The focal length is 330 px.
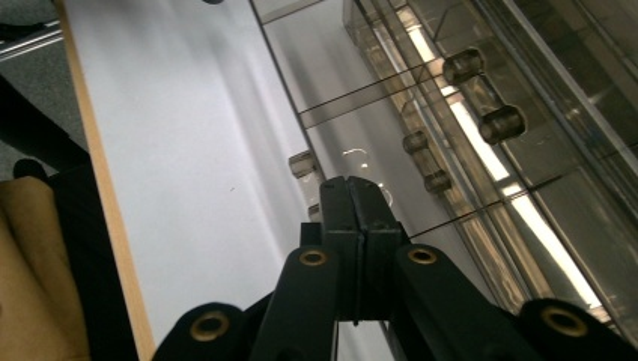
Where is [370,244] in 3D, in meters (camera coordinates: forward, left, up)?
(0.077, -0.013, -0.015)

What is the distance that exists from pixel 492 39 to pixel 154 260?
0.645 ft

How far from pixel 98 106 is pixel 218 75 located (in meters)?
0.084

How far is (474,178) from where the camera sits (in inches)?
5.75

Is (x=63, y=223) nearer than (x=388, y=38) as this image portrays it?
No

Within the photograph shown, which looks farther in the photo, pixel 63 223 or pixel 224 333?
pixel 63 223

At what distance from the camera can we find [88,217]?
0.898ft

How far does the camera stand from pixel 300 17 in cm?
22.8

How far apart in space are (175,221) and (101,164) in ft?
0.235

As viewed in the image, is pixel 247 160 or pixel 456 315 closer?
pixel 456 315

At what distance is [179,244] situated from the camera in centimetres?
19.1

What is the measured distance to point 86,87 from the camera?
22.8 centimetres

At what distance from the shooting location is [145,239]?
0.193 metres

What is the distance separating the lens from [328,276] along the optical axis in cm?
6.5

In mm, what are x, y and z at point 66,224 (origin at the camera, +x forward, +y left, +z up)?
(268, 208, -36)

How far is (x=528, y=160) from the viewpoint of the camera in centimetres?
11.0

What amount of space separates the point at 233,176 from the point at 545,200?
0.516 ft
